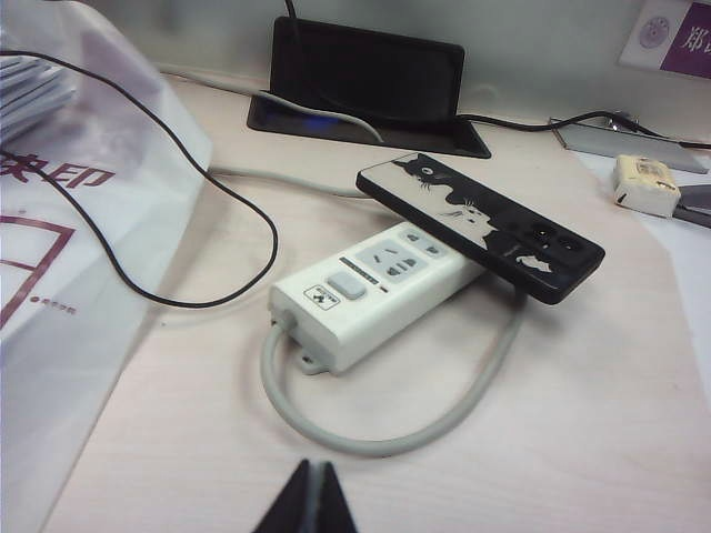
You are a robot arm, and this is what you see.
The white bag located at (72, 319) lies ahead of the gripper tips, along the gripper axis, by 144 mm.
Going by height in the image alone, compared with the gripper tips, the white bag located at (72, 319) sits higher.
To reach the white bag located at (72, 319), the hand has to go left.
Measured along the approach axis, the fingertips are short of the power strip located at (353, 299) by 168 mm.
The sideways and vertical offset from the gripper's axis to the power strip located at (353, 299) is 2 mm to the right and 69 mm down.
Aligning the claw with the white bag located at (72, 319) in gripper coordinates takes 139 mm to the left and 67 mm down.
